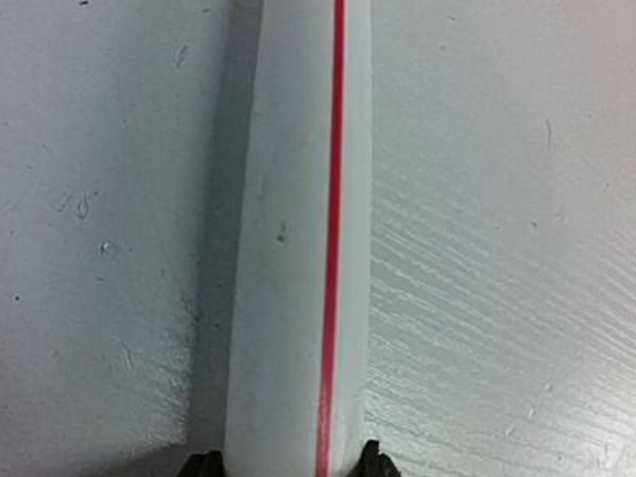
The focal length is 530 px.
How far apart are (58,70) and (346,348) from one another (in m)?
0.08

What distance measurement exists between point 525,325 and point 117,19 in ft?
0.42

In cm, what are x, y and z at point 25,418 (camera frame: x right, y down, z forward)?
(-5.3, 3.4, 8.3)

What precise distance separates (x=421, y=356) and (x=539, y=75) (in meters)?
0.10

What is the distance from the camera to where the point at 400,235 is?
0.12 meters

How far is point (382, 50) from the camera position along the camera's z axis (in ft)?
0.44

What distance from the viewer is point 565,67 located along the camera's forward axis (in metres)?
0.17

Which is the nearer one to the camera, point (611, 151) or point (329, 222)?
point (329, 222)

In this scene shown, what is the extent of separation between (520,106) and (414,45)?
41 millimetres

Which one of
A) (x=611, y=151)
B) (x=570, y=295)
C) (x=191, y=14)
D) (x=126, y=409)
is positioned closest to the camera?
(x=126, y=409)

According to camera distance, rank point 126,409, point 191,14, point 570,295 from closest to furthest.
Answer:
point 126,409 → point 191,14 → point 570,295

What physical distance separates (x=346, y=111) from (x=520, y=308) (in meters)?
0.07

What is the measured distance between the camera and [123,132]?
0.332 ft

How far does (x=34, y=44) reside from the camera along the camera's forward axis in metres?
0.10

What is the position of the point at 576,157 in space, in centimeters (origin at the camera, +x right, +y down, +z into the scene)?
(8.6, -2.6, 16.1)

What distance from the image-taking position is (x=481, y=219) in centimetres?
13.6

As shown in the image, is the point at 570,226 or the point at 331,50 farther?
the point at 570,226

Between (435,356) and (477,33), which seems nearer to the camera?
(435,356)

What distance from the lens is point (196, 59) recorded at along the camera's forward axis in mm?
111

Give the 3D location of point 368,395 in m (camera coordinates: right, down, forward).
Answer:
(0.011, 0.034, 0.113)

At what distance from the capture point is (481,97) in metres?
0.15

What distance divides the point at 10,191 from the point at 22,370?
3.4 cm

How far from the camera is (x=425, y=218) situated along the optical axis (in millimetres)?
129
